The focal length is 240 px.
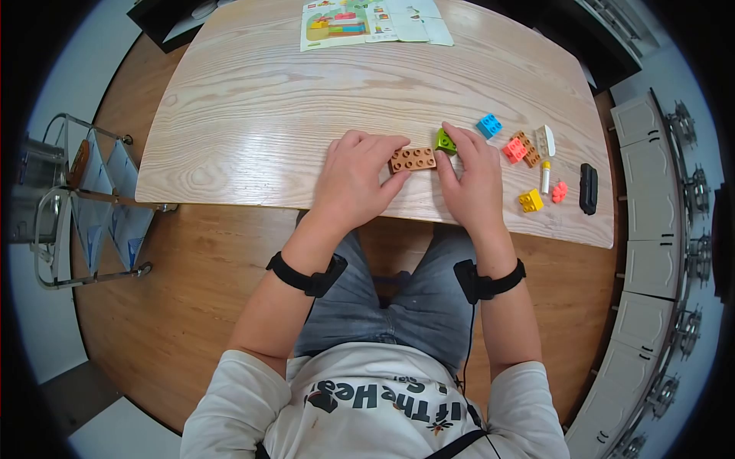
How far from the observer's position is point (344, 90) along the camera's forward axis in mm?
315

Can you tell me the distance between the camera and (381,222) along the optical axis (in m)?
1.01

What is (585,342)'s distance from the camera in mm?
1193

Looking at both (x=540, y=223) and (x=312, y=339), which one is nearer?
(x=540, y=223)

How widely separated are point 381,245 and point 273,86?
2.619 feet

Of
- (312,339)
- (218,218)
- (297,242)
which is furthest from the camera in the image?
(218,218)

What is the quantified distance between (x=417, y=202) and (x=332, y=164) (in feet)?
0.41

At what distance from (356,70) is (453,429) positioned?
1.746 feet

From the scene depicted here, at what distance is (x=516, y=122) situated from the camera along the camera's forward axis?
12.70 inches

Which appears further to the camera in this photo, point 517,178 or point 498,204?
point 517,178

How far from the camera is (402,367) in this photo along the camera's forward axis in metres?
0.32

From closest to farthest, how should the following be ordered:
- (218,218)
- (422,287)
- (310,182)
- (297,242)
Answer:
(297,242) < (310,182) < (422,287) < (218,218)

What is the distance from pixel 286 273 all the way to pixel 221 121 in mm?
290

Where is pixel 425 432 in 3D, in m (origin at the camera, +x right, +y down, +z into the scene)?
(0.065, 0.226, 0.208)

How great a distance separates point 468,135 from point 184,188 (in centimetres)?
46.0

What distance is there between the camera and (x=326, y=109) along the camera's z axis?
315 millimetres

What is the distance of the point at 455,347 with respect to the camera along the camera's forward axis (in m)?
0.45

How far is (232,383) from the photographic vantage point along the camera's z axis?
19.6cm

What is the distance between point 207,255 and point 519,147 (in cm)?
131.5

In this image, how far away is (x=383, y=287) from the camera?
1.07 m

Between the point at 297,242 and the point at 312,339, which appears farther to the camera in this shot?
the point at 312,339

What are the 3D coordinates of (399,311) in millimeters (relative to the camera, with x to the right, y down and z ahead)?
(61, 148, 490)

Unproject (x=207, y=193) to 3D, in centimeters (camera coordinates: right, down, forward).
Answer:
(-26.5, -8.0, 31.0)
